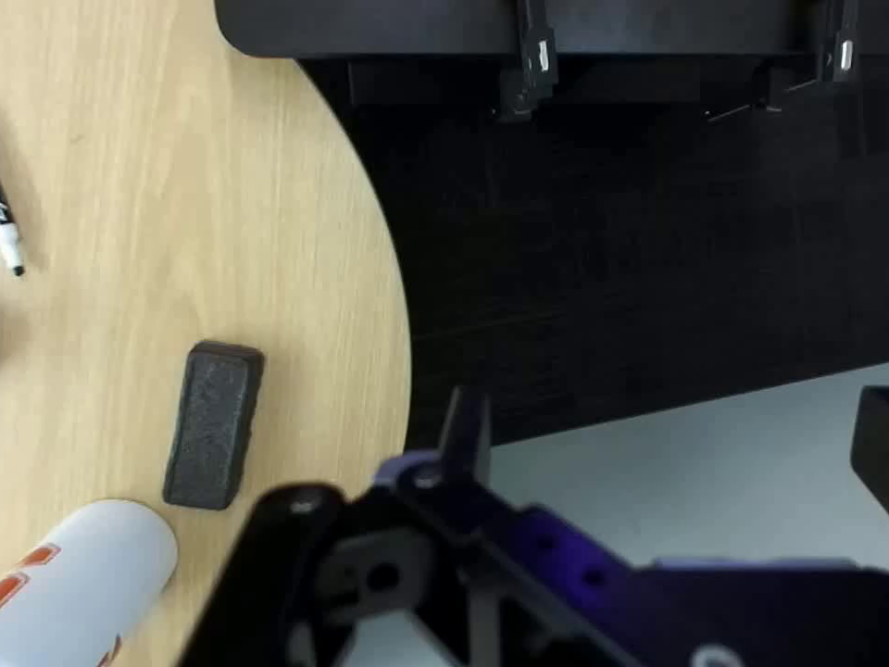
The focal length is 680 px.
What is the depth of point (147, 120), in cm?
49.6
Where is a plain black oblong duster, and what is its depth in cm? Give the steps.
Position in the image: (213, 426)
Edge pixels: (198, 508), (229, 344)
Size in the image = sqrt((229 - 198)^2 + (508 - 344)^2) = 167 px
Real size ≈ 13.0 cm
Distance = focal length * real size / size in the image = 680 * 13.0 / 167 = 52.9 cm
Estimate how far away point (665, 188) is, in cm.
138.0
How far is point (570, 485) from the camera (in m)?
1.14
